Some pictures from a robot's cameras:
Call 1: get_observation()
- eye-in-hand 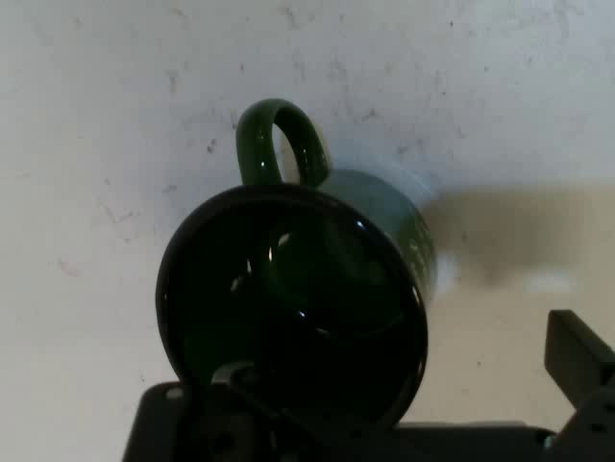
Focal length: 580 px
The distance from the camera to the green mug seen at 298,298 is 0.253m.
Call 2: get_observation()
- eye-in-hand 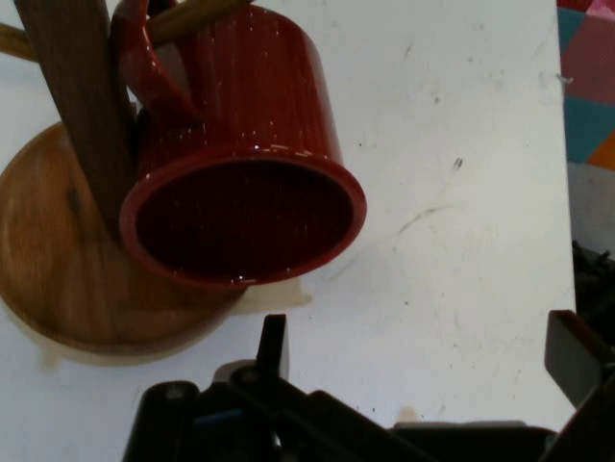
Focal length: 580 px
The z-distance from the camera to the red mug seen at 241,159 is 0.195m.
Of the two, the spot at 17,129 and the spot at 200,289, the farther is the spot at 17,129.
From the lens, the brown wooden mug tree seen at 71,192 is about 0.311m away.
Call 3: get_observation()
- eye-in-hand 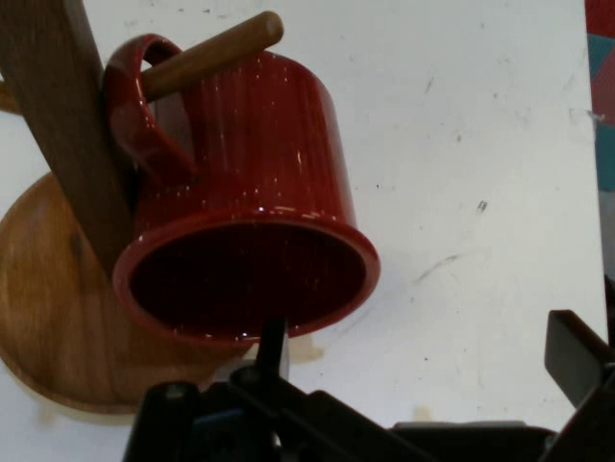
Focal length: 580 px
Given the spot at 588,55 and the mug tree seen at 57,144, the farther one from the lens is the spot at 588,55.
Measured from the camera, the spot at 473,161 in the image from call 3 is 0.358m away.
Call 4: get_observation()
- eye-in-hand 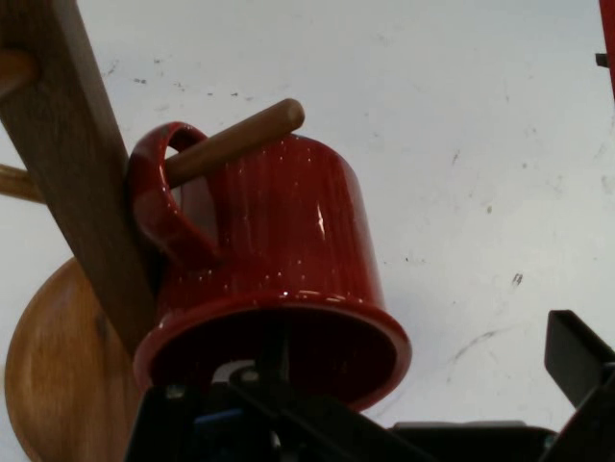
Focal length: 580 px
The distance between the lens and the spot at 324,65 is 0.433m.
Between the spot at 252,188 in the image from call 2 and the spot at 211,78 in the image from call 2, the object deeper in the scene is the spot at 252,188 in the image from call 2.
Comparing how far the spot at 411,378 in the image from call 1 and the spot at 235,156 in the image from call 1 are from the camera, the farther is the spot at 235,156 in the image from call 1.
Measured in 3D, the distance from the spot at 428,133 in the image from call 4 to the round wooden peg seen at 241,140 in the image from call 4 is 0.252m.
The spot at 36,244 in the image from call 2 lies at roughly 0.296m from the camera.
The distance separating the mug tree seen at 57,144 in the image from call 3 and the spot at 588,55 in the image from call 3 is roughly 0.365m.
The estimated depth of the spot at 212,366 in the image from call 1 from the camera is 0.212m.
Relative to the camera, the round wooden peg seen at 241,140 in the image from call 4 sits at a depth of 0.168m.
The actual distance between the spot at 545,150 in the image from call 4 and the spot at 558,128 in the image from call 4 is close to 0.024m.
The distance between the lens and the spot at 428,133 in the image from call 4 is 0.395m.
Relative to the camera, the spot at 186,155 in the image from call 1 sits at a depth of 0.265m.
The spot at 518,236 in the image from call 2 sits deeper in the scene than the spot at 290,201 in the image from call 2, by 0.063m.
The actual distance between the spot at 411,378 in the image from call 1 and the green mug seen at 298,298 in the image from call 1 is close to 0.084m.
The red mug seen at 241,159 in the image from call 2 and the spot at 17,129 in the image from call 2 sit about 0.216m from each other.
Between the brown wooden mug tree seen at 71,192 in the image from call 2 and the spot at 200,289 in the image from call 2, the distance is 0.088m.
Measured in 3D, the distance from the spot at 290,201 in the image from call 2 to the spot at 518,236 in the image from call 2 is 0.148m.
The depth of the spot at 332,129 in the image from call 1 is 0.238m.
